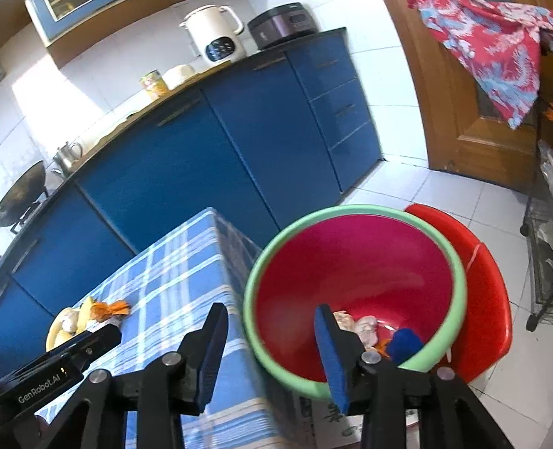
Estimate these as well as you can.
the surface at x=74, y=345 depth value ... 4.8 inches
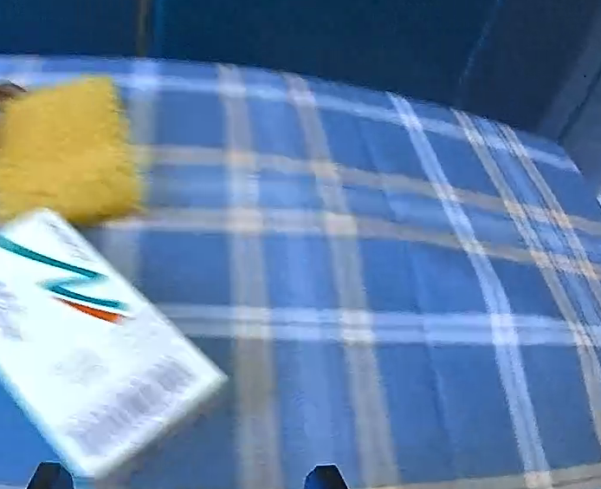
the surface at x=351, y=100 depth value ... 12.5 inches
